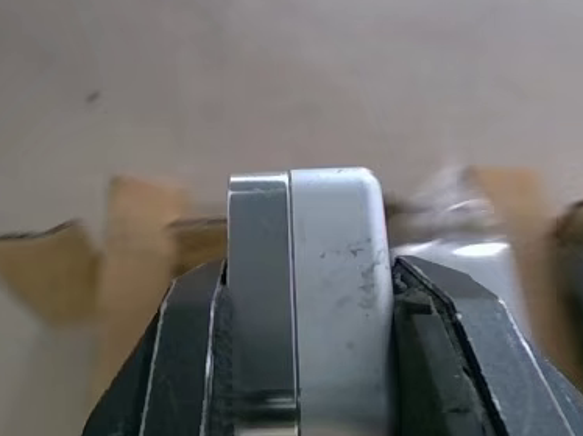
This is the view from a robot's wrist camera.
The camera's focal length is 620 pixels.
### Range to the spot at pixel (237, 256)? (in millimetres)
Roughly 90 millimeters

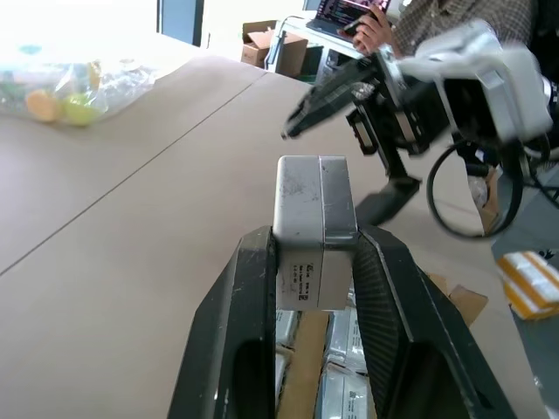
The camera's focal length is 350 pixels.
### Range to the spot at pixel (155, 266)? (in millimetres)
Roughly 254 millimeters

